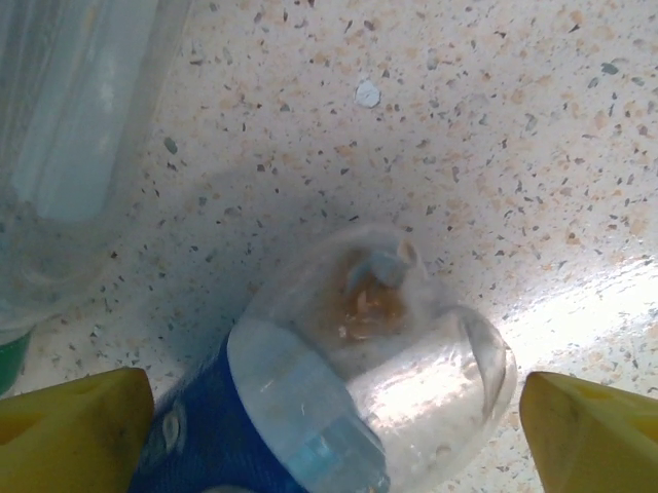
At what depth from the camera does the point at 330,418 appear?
0.075 meters

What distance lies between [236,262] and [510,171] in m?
0.091

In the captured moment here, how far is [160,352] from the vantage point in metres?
0.136

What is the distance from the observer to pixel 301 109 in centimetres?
12.3

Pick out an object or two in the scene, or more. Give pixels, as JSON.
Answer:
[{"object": "blue-labelled bottle", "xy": [370, 359]}]

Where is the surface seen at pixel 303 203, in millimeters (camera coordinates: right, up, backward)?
(-8, 13, -127)

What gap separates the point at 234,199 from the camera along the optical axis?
0.419ft

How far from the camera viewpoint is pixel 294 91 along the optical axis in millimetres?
122

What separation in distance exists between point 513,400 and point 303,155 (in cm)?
10.7

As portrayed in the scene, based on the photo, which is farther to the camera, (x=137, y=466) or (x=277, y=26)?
(x=277, y=26)

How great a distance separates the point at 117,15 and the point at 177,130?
0.038 metres

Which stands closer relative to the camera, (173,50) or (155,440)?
(155,440)

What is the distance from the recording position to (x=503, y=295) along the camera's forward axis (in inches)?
5.09

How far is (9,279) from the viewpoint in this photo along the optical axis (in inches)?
5.27

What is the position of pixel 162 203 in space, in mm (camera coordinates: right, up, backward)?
(-53, 14, -129)

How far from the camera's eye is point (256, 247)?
13.0 cm
